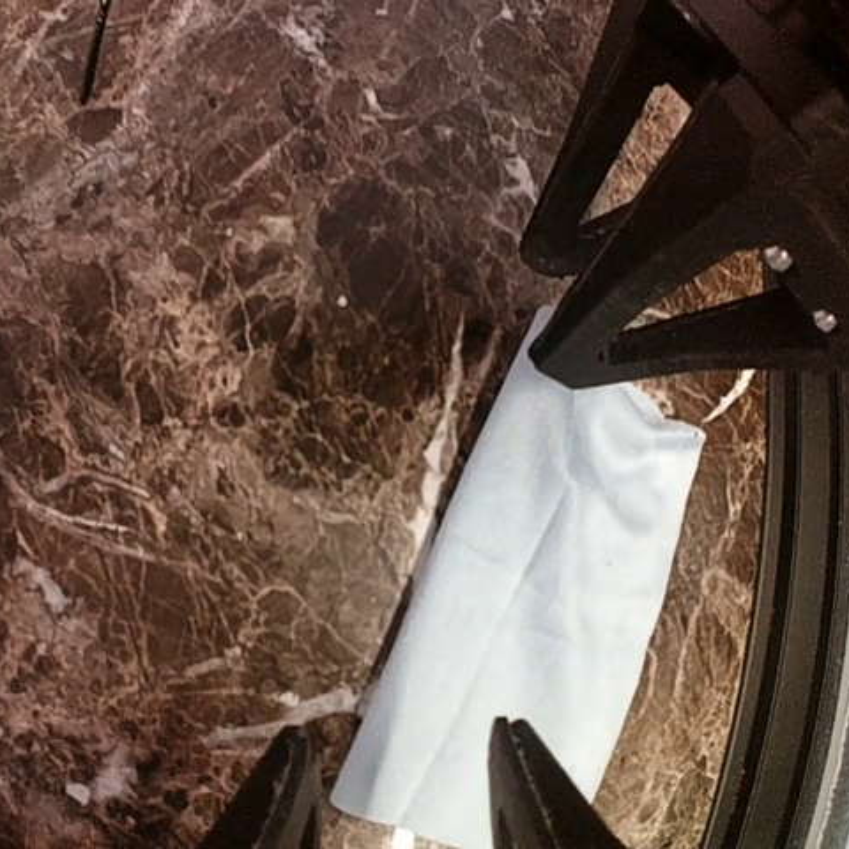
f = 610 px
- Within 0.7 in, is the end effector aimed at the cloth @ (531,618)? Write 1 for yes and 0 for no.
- 0
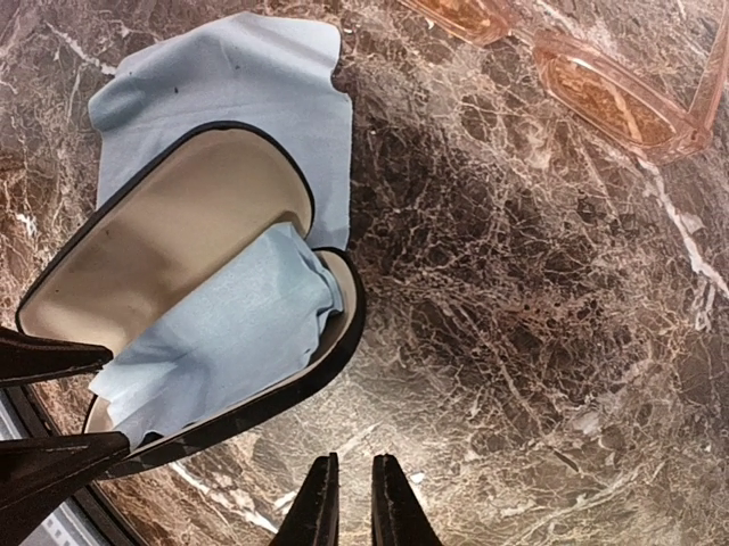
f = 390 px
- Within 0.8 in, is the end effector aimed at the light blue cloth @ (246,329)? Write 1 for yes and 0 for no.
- 0
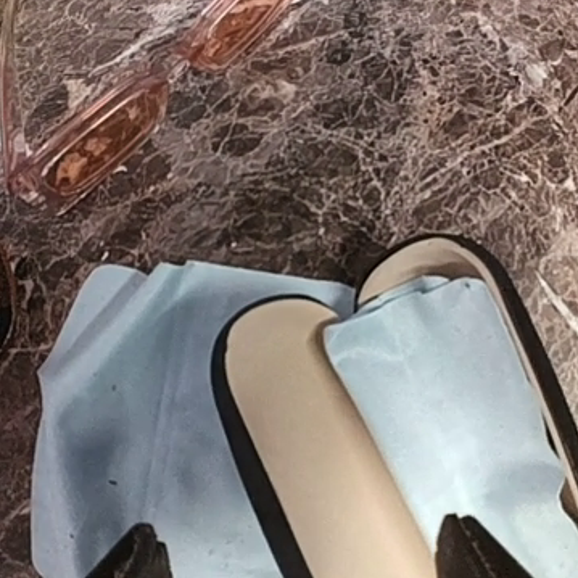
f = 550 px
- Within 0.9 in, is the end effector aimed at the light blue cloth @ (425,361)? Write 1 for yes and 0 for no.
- 0
